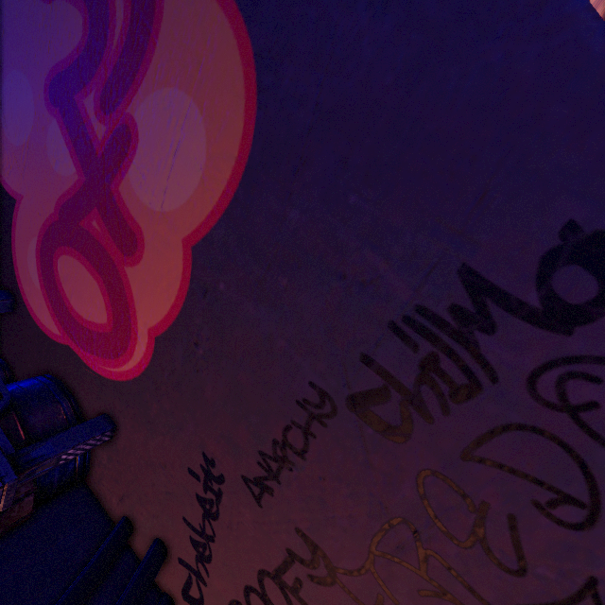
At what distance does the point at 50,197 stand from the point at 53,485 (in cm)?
290

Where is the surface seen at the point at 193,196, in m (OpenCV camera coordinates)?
(-0.80, -0.78, 2.21)

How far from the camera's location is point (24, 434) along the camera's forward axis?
2795 millimetres

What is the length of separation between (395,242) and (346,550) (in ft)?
6.51

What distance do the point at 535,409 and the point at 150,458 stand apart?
302 cm

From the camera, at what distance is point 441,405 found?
5.27ft

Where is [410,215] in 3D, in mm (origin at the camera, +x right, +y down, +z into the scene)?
(560, -453, 1565)

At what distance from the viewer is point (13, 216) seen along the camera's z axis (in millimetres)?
3445

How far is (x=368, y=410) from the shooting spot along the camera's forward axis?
1795 mm

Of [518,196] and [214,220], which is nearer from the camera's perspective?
[518,196]

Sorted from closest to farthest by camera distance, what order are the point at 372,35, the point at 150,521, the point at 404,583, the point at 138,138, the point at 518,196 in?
the point at 518,196 < the point at 372,35 < the point at 404,583 < the point at 138,138 < the point at 150,521

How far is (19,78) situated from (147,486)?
4.25m

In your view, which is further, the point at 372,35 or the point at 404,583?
the point at 404,583

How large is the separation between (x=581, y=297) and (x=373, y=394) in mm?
1070

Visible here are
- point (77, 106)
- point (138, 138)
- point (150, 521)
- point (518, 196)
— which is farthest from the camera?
point (150, 521)

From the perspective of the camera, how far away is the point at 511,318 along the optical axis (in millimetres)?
1420

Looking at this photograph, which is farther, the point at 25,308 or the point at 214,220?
the point at 25,308

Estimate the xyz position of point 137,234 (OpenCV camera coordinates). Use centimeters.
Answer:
(-138, -57, 253)

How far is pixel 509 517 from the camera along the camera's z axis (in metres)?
1.52

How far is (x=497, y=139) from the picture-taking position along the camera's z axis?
4.48 ft

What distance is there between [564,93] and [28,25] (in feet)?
14.5

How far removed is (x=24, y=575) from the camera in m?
2.64

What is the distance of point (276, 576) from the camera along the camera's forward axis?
228 cm
